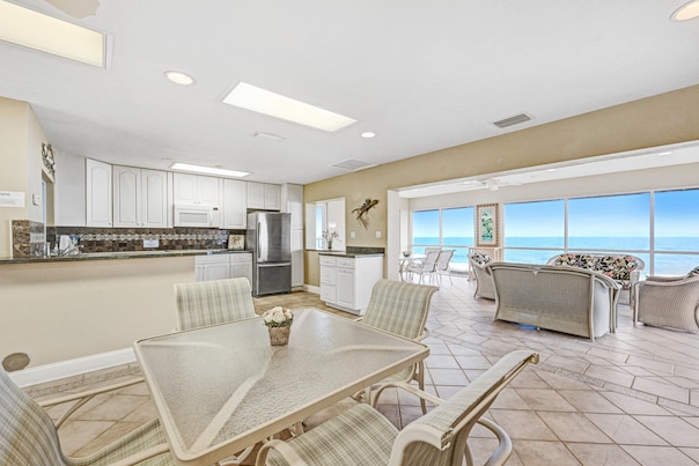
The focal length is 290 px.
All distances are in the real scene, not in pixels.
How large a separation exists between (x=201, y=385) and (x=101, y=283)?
235 centimetres

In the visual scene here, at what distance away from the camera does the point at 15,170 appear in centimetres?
257

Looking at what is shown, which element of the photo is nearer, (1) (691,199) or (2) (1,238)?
(2) (1,238)

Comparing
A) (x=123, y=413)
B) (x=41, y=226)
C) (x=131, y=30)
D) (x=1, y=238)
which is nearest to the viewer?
(x=131, y=30)

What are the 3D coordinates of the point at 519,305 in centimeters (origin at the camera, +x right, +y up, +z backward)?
(222, -96, -378)

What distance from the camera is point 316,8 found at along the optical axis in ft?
5.00

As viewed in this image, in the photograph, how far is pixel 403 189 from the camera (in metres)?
4.58

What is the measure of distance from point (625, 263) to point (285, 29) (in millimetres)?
6102

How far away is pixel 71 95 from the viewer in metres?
2.47

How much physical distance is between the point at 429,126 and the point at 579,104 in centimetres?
130

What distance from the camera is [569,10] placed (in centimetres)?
152

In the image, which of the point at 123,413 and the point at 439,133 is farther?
the point at 439,133

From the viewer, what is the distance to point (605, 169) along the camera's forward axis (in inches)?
221

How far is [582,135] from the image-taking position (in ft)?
9.15

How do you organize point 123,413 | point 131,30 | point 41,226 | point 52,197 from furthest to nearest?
point 52,197 > point 41,226 > point 123,413 > point 131,30

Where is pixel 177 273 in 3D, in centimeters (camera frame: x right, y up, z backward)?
(-177, -42, -308)

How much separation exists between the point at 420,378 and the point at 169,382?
127 centimetres

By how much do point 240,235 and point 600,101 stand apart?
5.95 meters

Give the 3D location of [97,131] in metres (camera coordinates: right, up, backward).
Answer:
(-2.75, 1.11, -3.31)

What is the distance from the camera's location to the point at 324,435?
3.75 feet

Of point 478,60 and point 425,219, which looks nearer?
point 478,60

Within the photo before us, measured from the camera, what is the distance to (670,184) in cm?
534

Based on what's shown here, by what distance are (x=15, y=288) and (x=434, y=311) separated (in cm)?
460
